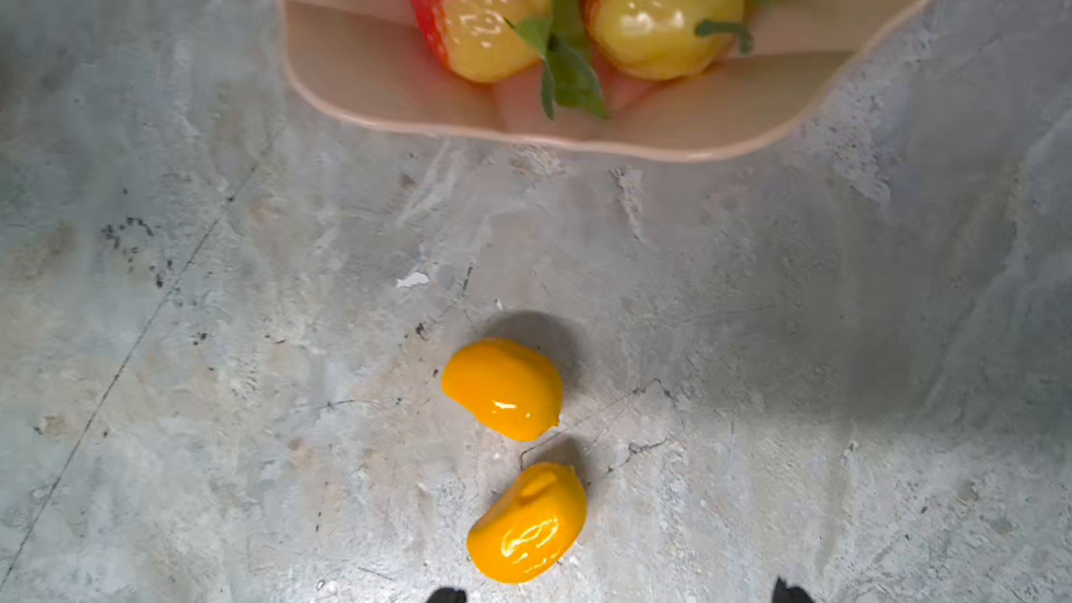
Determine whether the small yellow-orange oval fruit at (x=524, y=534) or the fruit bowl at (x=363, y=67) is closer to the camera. the fruit bowl
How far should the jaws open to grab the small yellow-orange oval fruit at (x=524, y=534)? ~1.0 inches
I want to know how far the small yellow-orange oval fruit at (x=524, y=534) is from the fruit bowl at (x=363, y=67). ~5.1 inches
